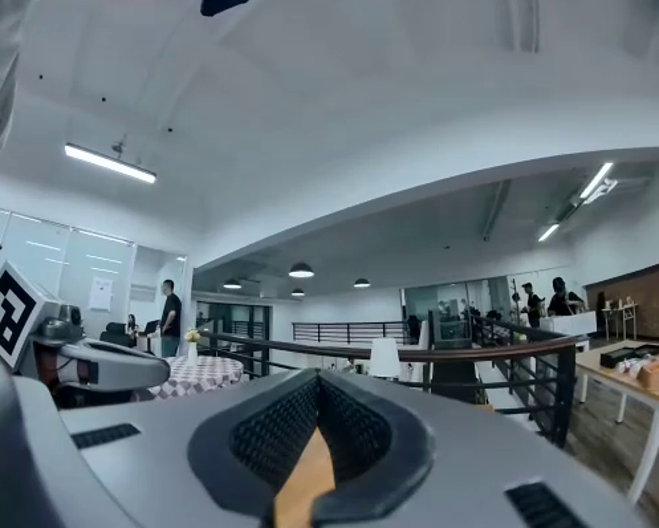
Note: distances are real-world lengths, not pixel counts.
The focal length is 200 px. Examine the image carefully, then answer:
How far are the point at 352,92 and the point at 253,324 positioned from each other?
7157 mm

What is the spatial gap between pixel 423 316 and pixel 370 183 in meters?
5.800

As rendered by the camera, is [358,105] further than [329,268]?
No

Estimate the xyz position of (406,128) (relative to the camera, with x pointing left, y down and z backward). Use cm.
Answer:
(-68.5, -120.8, -154.6)

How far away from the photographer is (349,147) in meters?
1.857

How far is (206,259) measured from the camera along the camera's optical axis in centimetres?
313.8

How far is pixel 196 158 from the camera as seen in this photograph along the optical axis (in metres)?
2.698

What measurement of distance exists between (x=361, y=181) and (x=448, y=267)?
5.018 m

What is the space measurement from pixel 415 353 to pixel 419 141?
5.358 feet

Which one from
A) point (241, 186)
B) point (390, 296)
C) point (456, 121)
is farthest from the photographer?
point (390, 296)

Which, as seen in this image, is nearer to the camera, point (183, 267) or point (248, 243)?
point (248, 243)

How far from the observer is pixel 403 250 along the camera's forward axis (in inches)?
240.56

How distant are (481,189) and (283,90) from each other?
387.5 cm

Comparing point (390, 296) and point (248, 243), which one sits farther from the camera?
point (390, 296)

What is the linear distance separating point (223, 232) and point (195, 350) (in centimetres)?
194.4

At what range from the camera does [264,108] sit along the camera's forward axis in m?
2.154

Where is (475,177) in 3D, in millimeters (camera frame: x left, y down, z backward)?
(-1047, -632, -1213)

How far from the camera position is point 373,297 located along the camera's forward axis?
260.14 inches

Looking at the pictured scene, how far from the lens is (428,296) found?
6.212m

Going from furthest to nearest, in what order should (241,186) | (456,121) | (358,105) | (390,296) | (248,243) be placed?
(390,296)
(241,186)
(248,243)
(358,105)
(456,121)

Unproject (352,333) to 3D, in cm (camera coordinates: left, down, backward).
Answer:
(-81.4, 247.9, -686.9)

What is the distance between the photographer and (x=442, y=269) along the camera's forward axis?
5508 mm

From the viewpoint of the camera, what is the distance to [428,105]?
1462mm
